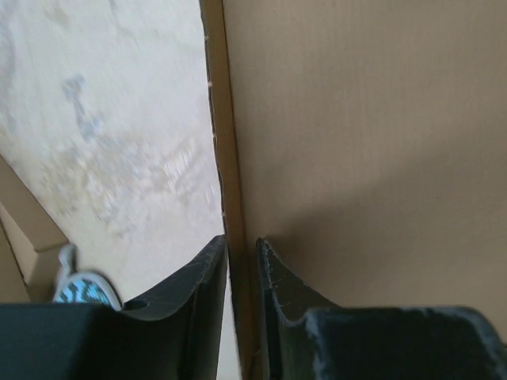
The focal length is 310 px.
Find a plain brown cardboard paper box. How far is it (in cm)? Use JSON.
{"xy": [36, 239], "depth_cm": 28.4}
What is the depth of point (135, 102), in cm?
23.4
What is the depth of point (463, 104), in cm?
14.5
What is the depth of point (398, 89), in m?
0.156
